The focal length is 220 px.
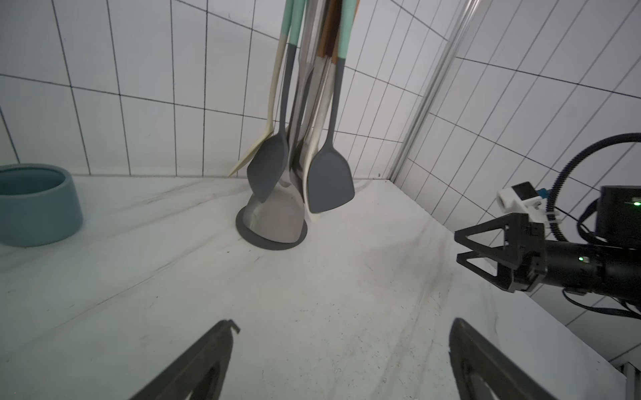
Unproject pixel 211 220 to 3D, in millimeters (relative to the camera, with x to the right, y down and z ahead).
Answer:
(-221, 34, 413)

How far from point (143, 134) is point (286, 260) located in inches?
14.50

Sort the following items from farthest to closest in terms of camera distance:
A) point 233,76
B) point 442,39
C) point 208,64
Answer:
point 442,39 → point 233,76 → point 208,64

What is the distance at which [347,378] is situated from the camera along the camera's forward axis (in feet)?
0.905

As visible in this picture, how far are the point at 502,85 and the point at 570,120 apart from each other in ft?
0.572

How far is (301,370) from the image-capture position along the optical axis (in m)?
0.267

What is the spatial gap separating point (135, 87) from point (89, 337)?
37.7 centimetres

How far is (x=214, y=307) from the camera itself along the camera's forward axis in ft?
0.960

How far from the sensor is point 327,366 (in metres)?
0.279

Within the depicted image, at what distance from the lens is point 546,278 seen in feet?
0.954

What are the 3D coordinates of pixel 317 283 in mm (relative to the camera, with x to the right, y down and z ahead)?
(-23, 129, 376)

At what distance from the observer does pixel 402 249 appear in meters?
0.530

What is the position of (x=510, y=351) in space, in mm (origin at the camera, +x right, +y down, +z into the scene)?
(307, 242, 385)

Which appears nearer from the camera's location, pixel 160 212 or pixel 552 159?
pixel 160 212

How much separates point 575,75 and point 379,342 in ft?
2.190

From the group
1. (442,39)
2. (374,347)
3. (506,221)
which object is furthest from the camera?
(442,39)

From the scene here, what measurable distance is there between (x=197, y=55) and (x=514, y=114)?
74.3 cm

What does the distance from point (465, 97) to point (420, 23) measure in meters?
0.237

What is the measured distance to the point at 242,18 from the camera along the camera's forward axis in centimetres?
42.7

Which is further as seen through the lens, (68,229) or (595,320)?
(595,320)

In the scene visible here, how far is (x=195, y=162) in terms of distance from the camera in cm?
51.9

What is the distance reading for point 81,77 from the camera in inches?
14.20

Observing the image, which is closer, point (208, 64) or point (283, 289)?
point (283, 289)
